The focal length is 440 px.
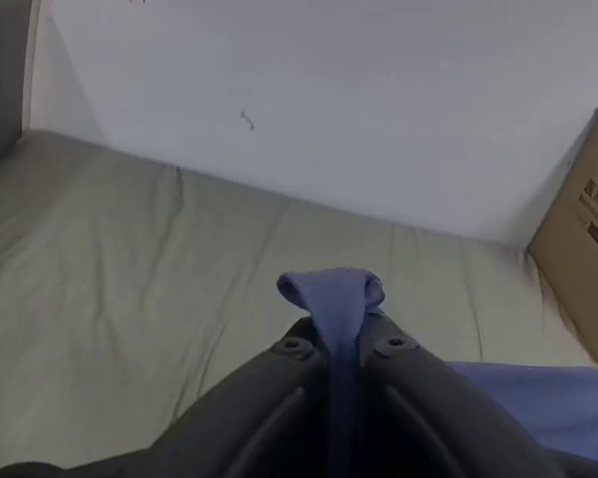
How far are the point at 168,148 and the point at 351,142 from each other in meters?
0.46

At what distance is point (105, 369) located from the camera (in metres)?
0.60

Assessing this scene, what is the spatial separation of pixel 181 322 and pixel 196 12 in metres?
0.66

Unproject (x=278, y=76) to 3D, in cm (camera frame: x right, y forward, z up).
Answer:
(-5.3, 97.5, 37.3)

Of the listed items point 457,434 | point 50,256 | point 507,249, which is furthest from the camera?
point 507,249

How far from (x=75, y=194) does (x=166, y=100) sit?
319 mm

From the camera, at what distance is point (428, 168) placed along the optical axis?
1.11 metres

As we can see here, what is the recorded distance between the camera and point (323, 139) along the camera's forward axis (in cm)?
106.7

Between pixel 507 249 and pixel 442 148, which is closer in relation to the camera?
pixel 442 148

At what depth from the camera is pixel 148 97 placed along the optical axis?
3.288 ft

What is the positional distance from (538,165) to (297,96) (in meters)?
0.71

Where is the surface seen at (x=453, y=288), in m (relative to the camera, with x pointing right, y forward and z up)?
(0.360, 1.008, -0.127)

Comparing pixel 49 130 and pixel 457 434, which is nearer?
pixel 457 434

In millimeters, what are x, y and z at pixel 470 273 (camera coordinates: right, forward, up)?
(432, 1077, -102)

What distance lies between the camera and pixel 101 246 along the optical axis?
0.79 meters

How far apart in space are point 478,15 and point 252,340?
33.73 inches

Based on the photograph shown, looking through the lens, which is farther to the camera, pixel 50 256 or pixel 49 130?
pixel 49 130

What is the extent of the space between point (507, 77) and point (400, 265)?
54.2 centimetres

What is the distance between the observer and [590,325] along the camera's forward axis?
3.138 feet

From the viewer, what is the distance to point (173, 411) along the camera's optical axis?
1.910 feet

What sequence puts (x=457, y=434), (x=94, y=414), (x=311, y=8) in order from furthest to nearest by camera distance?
1. (x=311, y=8)
2. (x=94, y=414)
3. (x=457, y=434)

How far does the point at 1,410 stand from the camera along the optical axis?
1.586ft

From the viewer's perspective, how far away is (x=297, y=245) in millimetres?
981
